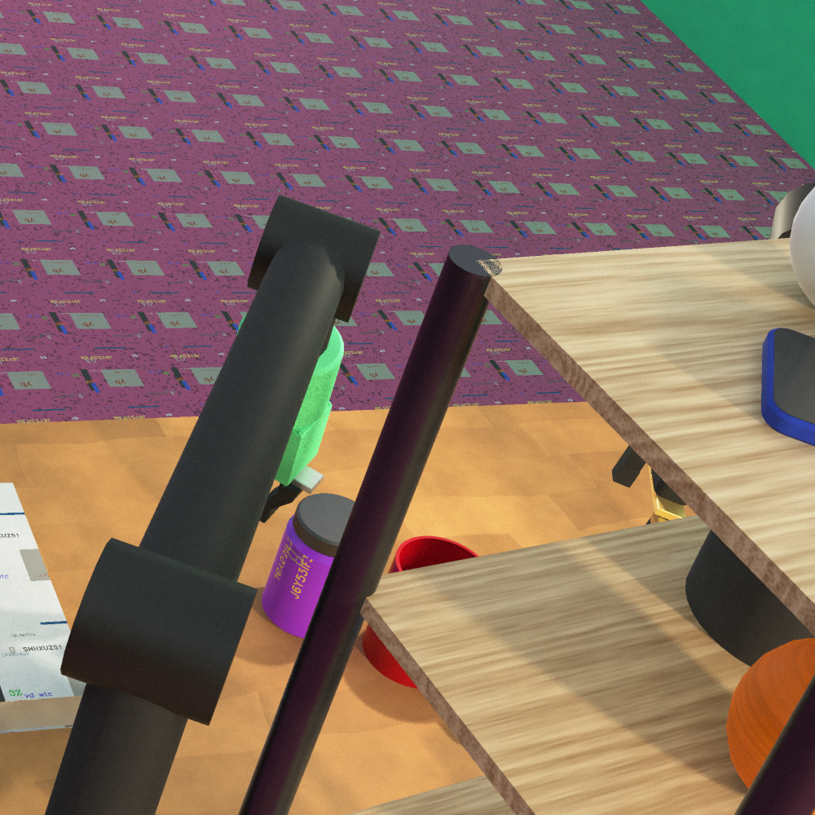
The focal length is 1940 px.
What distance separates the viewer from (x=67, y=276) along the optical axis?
3.547m

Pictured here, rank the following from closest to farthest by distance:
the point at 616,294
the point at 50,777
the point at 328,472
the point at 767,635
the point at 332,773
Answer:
the point at 616,294 < the point at 767,635 < the point at 50,777 < the point at 332,773 < the point at 328,472

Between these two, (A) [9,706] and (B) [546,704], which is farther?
(A) [9,706]

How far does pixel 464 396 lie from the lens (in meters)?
3.634

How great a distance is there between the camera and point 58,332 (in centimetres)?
339.4

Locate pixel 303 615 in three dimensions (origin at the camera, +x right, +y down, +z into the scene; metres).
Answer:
(-0.082, 0.164, 1.526)

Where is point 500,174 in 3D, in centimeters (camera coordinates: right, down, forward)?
(21.5, -53.7, 446.5)

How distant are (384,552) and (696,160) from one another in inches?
165.58

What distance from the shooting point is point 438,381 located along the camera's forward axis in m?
0.748

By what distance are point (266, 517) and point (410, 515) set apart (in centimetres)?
32.7

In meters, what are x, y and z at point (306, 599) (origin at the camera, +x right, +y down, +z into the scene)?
(-0.079, 0.150, 1.517)

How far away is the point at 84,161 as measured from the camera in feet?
12.836

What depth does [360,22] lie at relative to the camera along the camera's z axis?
4.935 m

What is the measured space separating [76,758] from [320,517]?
0.634 m

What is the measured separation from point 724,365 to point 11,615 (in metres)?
0.821

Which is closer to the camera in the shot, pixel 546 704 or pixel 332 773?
pixel 546 704

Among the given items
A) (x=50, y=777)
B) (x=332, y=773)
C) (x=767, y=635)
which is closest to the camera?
(x=767, y=635)

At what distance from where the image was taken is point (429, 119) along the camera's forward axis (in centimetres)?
458.8

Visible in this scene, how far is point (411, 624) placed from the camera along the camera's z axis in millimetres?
805

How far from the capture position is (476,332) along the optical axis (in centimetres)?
74.2

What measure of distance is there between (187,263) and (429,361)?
118.62 inches

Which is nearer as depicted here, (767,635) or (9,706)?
(767,635)

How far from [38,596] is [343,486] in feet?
1.205
